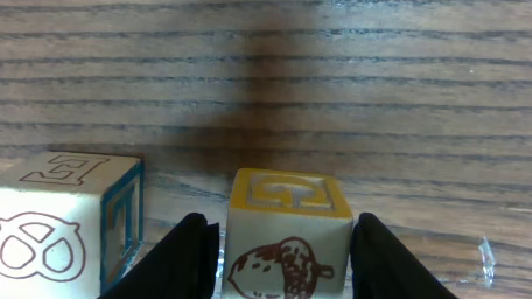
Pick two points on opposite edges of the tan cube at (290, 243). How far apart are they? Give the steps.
Physical size ~ 2.7 cm
Opposite edges: (227, 238), (348, 248)
Apparent size = sqrt((348 - 227)**2 + (248 - 238)**2) = 121 px
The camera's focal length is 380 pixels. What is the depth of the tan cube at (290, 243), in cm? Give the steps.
Depth = focal length * physical size / apparent size = 380 * 2.7 / 121 = 8.5 cm
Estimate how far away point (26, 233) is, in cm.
8.8
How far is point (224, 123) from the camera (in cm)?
11.5
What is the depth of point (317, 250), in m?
0.084
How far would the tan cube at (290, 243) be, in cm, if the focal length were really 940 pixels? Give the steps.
Depth = focal length * physical size / apparent size = 940 * 2.7 / 121 = 21.0 cm
